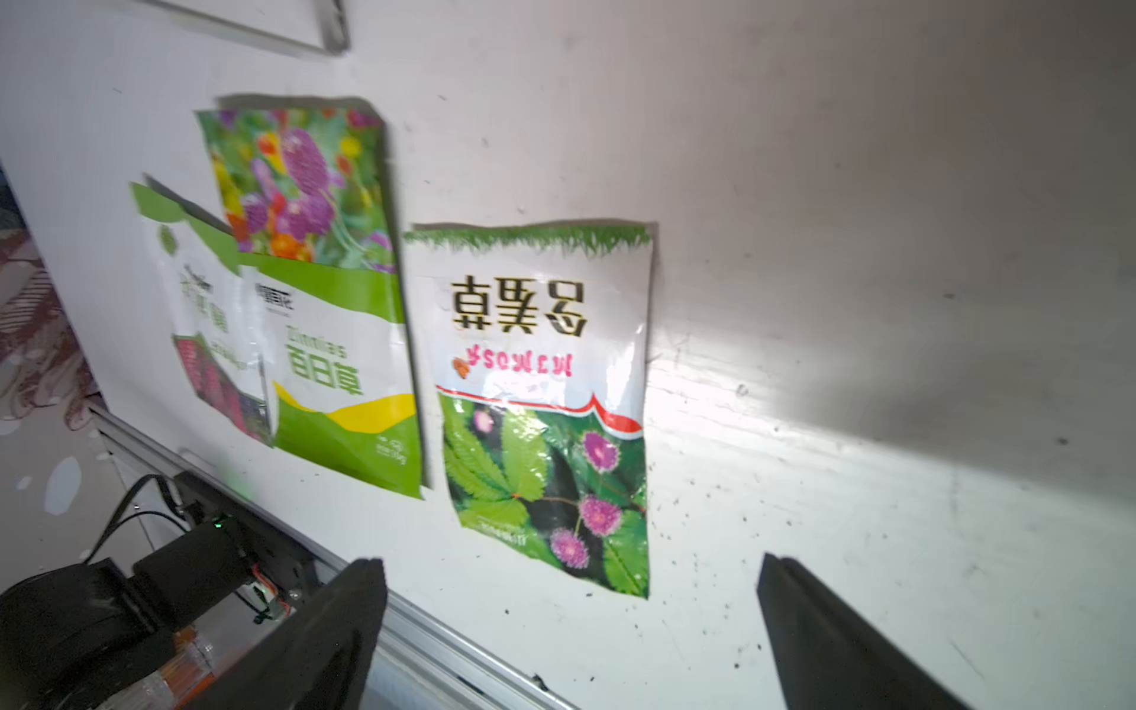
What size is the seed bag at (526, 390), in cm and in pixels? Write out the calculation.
True size ~ 14.5 cm
Edges: (524, 554), (528, 228)
Apparent size = sqrt((528 - 524)**2 + (554 - 228)**2) = 326 px
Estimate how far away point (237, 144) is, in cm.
18.6
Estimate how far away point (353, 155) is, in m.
0.157
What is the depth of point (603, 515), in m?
0.165
